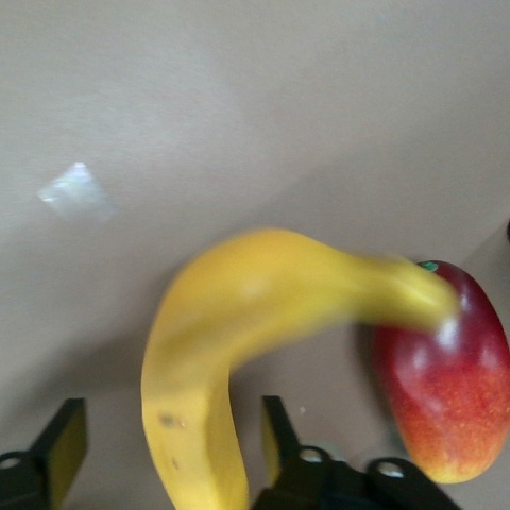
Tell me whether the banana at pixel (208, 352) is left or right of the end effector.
Right, no doubt.

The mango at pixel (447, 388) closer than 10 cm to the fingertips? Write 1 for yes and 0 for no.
0

